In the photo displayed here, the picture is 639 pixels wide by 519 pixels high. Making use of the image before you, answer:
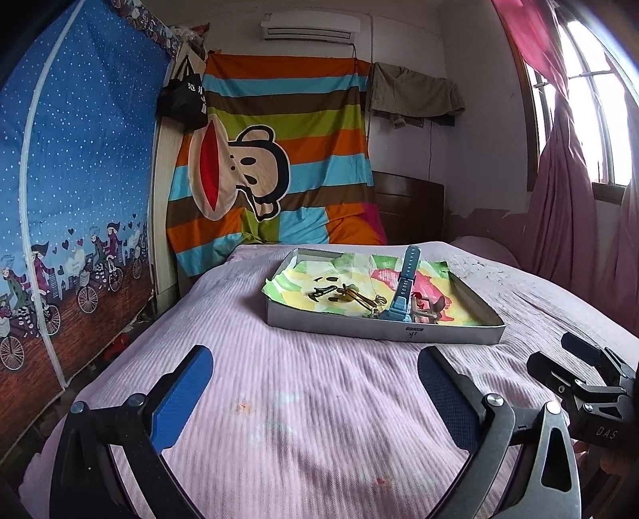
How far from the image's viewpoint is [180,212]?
1214 mm

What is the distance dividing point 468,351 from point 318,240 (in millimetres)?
1110

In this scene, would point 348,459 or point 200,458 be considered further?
point 348,459

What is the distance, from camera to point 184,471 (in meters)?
0.10

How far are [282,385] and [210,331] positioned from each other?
0.304ft

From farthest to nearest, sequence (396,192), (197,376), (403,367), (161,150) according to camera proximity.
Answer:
(396,192) → (161,150) → (403,367) → (197,376)

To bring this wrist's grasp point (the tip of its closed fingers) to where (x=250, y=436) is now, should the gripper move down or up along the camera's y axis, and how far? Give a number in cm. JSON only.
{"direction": "down", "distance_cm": 7.3}

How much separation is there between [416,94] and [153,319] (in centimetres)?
240.9

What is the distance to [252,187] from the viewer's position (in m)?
1.39

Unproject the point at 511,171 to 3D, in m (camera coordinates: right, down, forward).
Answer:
(1.145, -0.628, 0.995)

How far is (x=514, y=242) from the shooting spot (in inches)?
40.26

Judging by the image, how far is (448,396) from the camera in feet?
0.25

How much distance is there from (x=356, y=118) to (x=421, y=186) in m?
0.71

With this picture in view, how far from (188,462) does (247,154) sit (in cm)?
160.9

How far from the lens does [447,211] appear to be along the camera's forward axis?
174.0cm

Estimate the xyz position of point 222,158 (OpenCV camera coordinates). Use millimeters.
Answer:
(-557, -717, 1268)

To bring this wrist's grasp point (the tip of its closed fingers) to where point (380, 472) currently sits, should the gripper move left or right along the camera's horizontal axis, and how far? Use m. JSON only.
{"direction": "right", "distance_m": 0.044}

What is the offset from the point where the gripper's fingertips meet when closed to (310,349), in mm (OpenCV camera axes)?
(-5, 41, 124)

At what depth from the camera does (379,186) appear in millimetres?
1675

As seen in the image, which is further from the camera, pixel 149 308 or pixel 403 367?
pixel 149 308

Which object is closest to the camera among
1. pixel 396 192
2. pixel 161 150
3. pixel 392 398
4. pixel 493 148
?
pixel 392 398

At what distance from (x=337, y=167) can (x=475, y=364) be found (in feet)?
4.90

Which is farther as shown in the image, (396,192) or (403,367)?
(396,192)

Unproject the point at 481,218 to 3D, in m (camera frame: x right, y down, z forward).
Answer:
(1.107, -0.403, 1.335)

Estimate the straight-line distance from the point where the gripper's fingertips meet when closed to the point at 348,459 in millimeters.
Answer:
94

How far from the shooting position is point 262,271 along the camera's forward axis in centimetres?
44.5

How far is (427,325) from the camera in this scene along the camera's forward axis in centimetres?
27.6
